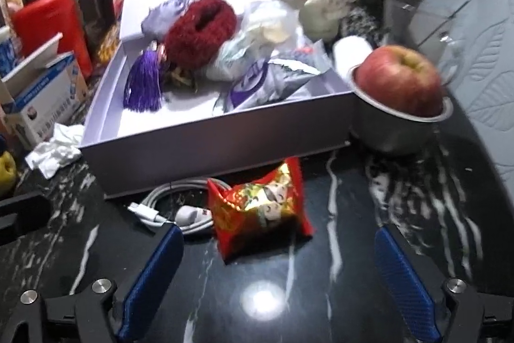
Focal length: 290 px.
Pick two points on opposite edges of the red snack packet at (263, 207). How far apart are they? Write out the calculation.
Physical size ≈ 6.1 cm
Endpoints: (213, 221), (304, 197)
Size in pixels = √((304 - 213)² + (221 - 197)²) = 94 px
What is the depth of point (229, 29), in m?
0.308
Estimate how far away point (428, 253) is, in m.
0.175
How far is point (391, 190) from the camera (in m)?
0.218
